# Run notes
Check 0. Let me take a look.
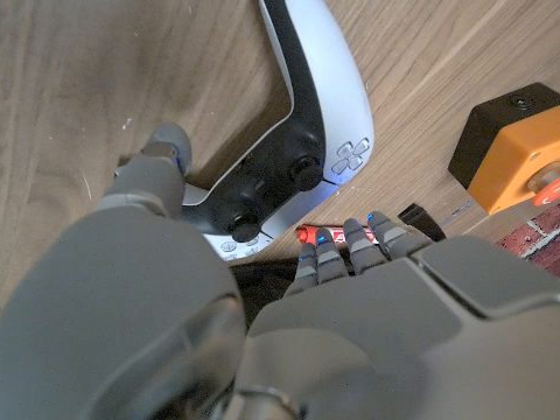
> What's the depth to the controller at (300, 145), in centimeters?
14.4 cm
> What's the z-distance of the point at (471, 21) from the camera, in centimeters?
16.8 cm
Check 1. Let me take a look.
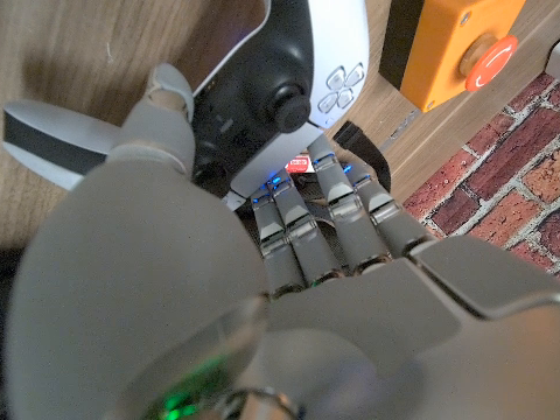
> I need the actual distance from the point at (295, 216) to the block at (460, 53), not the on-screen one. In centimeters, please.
18.0 cm
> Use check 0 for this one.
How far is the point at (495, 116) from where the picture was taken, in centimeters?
21.2 cm
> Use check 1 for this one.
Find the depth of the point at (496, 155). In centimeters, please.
49.6 cm
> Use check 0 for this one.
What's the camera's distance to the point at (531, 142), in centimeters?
19.0 cm
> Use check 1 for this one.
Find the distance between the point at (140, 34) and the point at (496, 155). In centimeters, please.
61.8 cm
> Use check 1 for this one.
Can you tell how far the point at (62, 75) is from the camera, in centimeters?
14.6 cm
